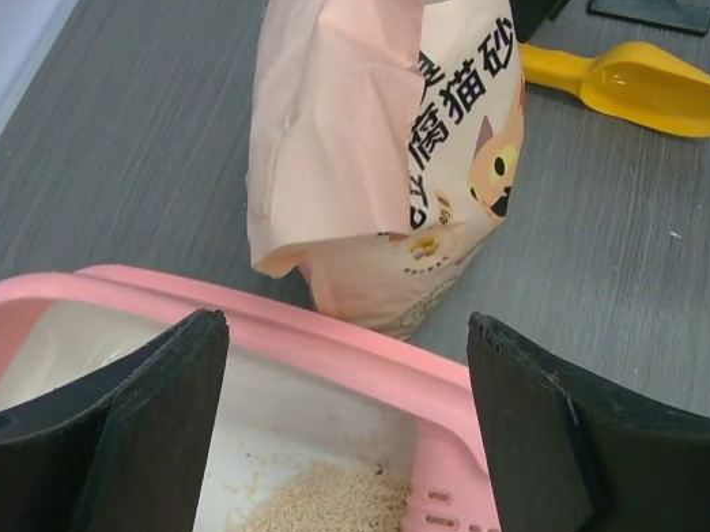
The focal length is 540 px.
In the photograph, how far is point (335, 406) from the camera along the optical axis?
1.292ft

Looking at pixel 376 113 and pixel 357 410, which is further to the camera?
pixel 357 410

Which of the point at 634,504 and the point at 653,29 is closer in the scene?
the point at 634,504

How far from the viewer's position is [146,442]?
9.3 centimetres

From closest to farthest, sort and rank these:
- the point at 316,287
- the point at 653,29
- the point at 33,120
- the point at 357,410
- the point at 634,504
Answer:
the point at 634,504 < the point at 316,287 < the point at 357,410 < the point at 653,29 < the point at 33,120

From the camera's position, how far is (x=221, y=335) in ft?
0.479

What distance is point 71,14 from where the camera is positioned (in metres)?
0.550

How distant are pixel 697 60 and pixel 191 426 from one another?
51.3 centimetres

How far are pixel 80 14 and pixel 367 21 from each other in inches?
19.69

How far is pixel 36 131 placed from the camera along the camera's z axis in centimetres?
50.9

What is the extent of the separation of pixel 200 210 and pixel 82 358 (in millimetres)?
151

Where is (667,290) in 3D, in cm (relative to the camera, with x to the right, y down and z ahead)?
(23.3, 1.8, 39.4)

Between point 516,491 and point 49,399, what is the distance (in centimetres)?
8.8

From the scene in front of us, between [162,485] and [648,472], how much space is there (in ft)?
0.272

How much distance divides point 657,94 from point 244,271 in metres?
0.353

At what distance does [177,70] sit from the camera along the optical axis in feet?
1.677

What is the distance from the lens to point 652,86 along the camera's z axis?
40.3 cm

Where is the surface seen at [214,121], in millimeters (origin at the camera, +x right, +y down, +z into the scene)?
(-129, -132, 488)

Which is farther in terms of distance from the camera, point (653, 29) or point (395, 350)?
point (653, 29)

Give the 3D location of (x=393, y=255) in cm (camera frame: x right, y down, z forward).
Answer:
(2.1, -0.6, 29.0)

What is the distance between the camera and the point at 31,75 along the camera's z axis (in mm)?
532

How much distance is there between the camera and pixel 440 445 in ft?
0.964

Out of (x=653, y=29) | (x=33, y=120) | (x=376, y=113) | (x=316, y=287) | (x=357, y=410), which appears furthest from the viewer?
(x=33, y=120)
